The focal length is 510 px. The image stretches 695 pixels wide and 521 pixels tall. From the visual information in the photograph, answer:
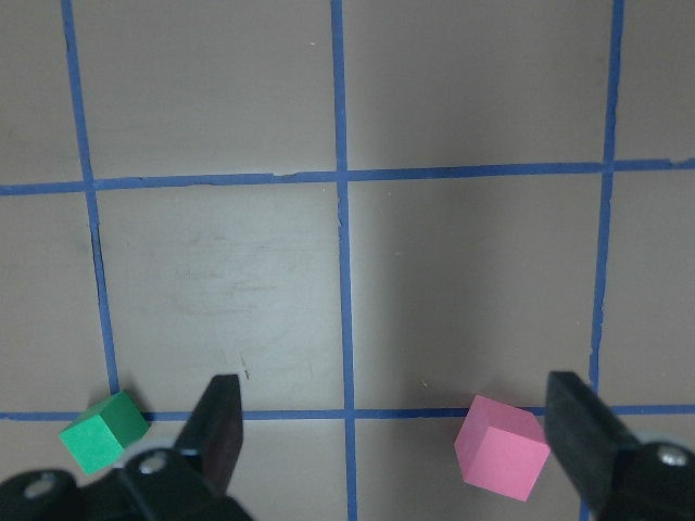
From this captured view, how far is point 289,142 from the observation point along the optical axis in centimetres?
46.2

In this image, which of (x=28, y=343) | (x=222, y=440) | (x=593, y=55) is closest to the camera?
(x=222, y=440)

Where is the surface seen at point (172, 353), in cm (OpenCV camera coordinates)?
(-18.4, 9.4, 50.6)

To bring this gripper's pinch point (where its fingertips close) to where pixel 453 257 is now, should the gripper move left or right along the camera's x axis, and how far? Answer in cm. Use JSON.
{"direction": "right", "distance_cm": 8.0}

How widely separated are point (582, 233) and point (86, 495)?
45.8 centimetres

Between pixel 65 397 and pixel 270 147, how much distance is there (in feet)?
1.10

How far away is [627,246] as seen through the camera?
468 mm

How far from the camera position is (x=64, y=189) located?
478 millimetres

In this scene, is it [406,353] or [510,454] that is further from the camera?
[406,353]

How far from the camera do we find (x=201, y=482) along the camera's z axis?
0.309 feet

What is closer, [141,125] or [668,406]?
[141,125]

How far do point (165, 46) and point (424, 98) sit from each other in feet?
0.77

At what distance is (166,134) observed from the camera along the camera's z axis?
1.524ft

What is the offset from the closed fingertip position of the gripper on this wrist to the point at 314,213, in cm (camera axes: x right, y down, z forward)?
(-5.0, -8.2, 31.5)

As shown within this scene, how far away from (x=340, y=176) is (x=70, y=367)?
0.34m

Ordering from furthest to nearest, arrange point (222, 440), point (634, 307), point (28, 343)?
point (28, 343), point (634, 307), point (222, 440)

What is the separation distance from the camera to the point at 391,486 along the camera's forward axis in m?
0.53

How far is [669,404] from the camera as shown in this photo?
1.630 feet

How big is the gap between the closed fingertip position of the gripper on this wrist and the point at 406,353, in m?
0.34

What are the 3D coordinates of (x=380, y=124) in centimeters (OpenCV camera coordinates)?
(2.2, -12.1, 45.6)

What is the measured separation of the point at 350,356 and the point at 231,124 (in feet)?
0.81

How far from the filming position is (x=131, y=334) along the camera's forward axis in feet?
1.65

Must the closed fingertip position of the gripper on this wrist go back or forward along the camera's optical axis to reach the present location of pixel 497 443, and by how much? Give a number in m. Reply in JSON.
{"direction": "forward", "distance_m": 0.285}

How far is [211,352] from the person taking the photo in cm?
50.5

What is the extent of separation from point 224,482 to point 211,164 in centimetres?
38.6

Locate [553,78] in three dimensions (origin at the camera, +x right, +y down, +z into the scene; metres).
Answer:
(0.172, -0.158, 0.443)

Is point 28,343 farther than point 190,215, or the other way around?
point 28,343
